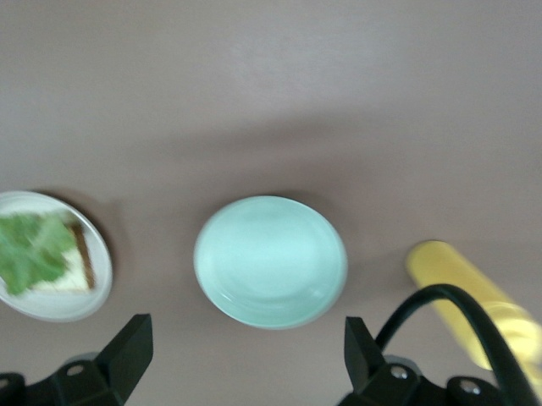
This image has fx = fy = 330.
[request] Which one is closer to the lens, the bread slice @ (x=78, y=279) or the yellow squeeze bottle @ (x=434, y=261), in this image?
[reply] the yellow squeeze bottle
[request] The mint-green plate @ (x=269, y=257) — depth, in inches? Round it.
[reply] 18 in
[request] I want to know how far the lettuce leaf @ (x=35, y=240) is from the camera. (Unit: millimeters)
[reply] 453 mm
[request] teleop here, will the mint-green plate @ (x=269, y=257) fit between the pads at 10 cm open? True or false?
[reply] false
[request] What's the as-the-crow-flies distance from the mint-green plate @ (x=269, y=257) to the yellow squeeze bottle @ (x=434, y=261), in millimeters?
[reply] 212 mm
